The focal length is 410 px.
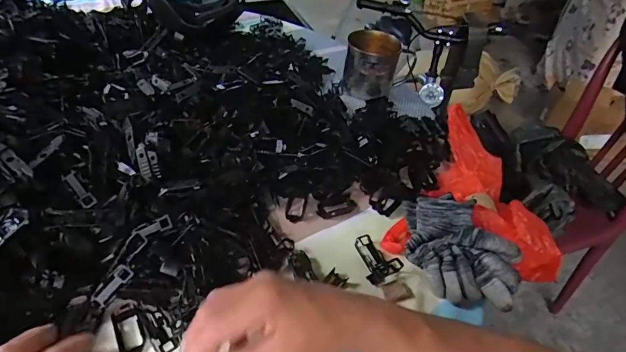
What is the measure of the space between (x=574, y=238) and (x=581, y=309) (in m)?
0.496

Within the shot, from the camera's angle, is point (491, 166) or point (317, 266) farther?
point (491, 166)

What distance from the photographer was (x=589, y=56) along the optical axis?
2208 millimetres

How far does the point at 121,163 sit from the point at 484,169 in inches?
18.14

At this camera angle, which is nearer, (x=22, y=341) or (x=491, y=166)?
(x=22, y=341)

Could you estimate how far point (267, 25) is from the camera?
90.2 centimetres

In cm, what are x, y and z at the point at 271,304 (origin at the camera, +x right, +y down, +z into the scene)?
(-3.1, 9.5, 30.0)

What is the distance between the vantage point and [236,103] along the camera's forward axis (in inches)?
22.34

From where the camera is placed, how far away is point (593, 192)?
3.473ft

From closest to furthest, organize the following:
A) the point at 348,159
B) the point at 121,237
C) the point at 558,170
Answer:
the point at 121,237 → the point at 348,159 → the point at 558,170

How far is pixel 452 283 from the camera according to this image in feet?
1.374

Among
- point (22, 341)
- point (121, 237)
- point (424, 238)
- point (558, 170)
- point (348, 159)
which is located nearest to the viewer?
point (22, 341)

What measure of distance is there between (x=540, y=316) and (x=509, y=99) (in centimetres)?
126.3

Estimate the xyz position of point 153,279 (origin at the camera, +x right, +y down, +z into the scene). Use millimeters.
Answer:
(-152, 99, 388)

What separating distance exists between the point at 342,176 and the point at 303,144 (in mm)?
71

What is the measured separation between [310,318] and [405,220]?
21.5 cm

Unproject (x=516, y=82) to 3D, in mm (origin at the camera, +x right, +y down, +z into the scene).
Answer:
(1114, -512, 2227)

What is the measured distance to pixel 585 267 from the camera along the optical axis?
1.137m

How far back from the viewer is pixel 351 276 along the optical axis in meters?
0.434

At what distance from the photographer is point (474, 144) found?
563 mm

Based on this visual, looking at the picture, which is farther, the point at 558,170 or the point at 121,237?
the point at 558,170

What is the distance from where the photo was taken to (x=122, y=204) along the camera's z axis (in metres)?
0.417

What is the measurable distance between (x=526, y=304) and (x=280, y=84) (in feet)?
3.949
